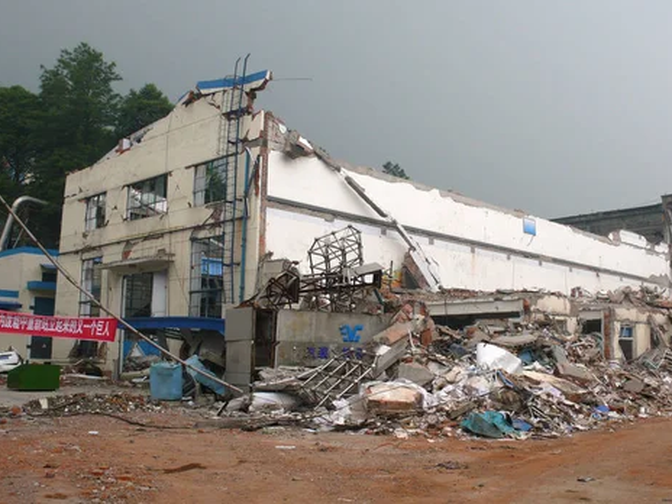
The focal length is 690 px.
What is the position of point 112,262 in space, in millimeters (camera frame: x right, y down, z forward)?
(-8181, 397, 25363)

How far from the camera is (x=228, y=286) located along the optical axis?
2157 cm

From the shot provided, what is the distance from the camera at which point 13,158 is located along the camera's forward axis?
4317cm

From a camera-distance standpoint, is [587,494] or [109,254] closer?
[587,494]

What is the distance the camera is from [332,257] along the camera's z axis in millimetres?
21553

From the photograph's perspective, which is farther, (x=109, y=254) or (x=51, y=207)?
(x=51, y=207)

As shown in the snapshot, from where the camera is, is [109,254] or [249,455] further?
[109,254]

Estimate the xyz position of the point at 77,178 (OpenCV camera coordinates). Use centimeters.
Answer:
(-1078, -305, 2894)

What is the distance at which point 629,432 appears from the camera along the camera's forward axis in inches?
445

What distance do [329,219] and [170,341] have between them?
6.73 metres

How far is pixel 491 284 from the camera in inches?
1176

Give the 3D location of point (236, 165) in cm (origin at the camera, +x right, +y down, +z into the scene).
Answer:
(-315, -273, 2192)

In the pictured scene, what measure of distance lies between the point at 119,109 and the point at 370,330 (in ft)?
104

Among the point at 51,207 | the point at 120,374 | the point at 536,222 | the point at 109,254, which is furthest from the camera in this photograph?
the point at 51,207

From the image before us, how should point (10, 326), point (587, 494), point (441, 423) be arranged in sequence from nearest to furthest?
1. point (587, 494)
2. point (441, 423)
3. point (10, 326)

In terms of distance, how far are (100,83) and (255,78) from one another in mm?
25304

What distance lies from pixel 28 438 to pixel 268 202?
1280 centimetres

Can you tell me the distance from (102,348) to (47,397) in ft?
36.4

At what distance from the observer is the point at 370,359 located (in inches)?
571

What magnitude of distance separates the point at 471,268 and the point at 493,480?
22.3 m

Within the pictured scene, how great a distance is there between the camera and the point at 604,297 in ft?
89.8

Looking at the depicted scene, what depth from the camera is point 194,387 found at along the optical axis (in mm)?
15767

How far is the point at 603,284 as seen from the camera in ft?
122
